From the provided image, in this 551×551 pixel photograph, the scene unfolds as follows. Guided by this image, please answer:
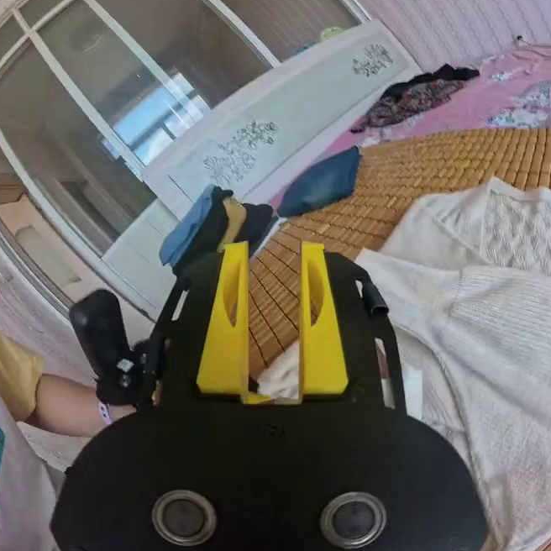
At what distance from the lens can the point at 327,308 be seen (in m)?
0.08

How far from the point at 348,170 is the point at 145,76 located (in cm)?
127.8

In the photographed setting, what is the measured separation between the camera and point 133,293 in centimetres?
132.6

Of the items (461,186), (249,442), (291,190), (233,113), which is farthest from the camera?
(233,113)

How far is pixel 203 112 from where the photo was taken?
1087 mm

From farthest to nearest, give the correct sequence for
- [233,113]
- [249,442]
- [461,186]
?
[233,113] → [461,186] → [249,442]

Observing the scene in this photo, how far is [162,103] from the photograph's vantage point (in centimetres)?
101.0

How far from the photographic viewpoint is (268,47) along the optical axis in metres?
1.03

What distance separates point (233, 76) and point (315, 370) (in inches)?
61.11

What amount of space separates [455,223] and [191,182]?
3.653 ft

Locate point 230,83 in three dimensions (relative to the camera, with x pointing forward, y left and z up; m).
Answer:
(1.060, 0.261, 1.096)

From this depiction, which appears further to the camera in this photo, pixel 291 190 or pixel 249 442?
pixel 291 190

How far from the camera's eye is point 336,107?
1104 millimetres

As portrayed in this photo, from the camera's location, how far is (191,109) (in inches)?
41.95

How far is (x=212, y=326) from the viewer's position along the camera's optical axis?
7.7 cm

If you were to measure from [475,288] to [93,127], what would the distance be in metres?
1.77

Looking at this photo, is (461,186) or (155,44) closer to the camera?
(461,186)

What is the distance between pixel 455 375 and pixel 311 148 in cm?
123.4

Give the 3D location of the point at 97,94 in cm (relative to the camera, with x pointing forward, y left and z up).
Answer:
(85.5, 104.3, 100.0)

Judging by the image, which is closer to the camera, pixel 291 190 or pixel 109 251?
pixel 291 190

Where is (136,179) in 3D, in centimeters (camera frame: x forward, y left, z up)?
(117.7, 82.9, 54.7)

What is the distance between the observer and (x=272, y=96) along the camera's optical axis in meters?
1.03

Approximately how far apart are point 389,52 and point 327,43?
48.8 cm
